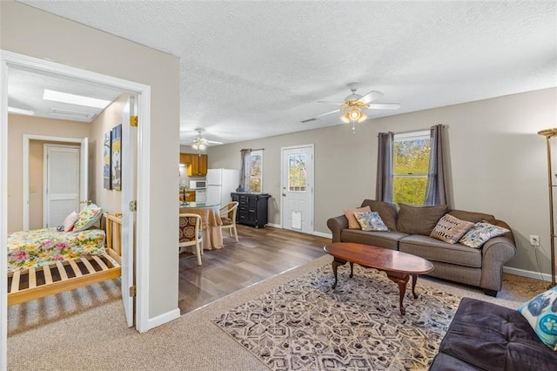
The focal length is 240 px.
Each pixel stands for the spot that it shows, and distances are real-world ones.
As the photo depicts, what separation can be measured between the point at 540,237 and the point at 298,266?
10.7 feet

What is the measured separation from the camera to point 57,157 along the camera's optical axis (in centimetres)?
493

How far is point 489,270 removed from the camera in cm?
274

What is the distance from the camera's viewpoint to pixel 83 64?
1.77 meters

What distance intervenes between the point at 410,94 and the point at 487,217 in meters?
2.04

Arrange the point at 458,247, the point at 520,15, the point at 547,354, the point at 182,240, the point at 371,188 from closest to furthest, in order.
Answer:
1. the point at 547,354
2. the point at 520,15
3. the point at 458,247
4. the point at 182,240
5. the point at 371,188

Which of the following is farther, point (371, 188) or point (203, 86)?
point (371, 188)

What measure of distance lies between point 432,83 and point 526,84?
1.21 metres

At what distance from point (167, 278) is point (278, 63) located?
2385mm

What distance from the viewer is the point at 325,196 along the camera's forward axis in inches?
215

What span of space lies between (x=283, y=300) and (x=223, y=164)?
616 centimetres

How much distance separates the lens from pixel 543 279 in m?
3.14

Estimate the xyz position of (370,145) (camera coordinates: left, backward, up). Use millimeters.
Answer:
(-1821, -4715, 803)

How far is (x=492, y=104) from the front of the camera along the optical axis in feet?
11.4

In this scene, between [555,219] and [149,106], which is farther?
[555,219]

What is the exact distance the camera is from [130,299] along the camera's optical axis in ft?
7.02

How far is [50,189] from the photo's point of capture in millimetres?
4828

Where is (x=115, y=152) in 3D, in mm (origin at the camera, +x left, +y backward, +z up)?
(2227, -3244, 445)

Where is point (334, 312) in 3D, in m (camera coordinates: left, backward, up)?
(-0.56, -2.38, -1.27)

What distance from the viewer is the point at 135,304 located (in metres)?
2.15

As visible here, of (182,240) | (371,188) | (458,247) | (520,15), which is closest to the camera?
(520,15)

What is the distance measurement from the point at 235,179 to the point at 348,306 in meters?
5.55

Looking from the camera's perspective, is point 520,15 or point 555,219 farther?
point 555,219
